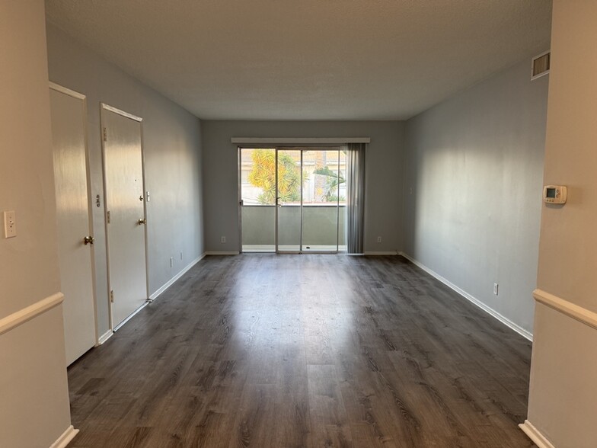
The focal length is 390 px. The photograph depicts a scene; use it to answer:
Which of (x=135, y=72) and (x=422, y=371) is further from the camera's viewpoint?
(x=135, y=72)

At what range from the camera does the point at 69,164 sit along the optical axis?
2910 millimetres

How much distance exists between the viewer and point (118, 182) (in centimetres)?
373

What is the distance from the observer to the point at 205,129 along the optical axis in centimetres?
725

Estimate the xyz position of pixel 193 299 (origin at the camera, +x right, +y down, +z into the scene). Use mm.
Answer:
(-1252, 897, 4684)

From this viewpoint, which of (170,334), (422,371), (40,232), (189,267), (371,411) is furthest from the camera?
(189,267)

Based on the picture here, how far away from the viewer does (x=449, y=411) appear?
2385 millimetres

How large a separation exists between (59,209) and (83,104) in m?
0.93

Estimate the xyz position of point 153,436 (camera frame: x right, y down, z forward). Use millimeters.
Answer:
(-794, 1166, 2145)

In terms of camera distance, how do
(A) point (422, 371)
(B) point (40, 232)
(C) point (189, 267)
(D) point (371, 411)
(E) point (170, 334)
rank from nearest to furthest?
(B) point (40, 232), (D) point (371, 411), (A) point (422, 371), (E) point (170, 334), (C) point (189, 267)

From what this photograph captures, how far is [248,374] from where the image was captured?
2.83 m

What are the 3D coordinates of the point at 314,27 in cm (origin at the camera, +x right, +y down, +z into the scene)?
(12, -140, 279)

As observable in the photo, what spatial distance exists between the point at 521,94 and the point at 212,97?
359cm

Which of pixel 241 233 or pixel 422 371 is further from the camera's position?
pixel 241 233

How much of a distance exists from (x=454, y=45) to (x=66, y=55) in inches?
119

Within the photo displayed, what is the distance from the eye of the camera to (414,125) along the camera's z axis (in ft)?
22.2

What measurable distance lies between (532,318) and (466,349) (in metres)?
0.69

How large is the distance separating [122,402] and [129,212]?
6.81 feet

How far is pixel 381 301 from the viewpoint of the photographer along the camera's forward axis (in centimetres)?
461

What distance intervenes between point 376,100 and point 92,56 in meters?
3.53

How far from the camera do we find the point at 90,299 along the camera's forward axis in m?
3.22

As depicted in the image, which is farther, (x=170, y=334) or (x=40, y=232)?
(x=170, y=334)

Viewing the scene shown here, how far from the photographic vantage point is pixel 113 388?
104 inches
